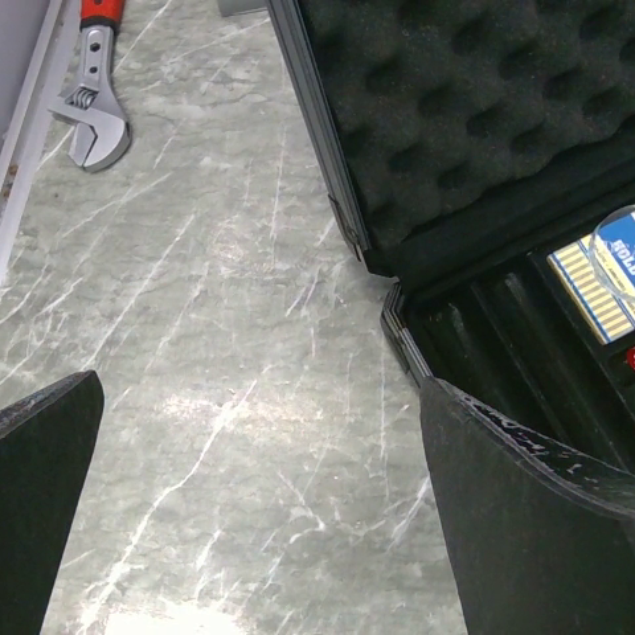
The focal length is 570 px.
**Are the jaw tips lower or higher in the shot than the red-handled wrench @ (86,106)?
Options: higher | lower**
lower

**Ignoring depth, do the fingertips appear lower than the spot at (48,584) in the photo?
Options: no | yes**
no

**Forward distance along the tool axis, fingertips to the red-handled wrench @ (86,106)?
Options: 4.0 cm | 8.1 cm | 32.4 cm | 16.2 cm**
32.4 cm

